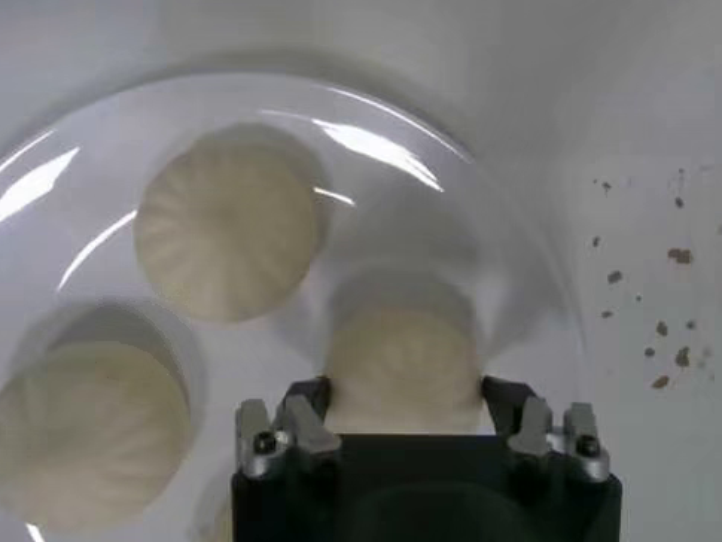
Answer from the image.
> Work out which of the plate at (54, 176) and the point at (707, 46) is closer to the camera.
the plate at (54, 176)
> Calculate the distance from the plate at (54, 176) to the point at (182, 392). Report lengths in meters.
0.110 metres
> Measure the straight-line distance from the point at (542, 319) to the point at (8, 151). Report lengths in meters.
0.267 metres
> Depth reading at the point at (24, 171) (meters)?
0.211 metres
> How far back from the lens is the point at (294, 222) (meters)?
0.217 metres
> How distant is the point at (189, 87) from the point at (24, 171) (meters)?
0.078 metres
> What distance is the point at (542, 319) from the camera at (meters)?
0.232 metres
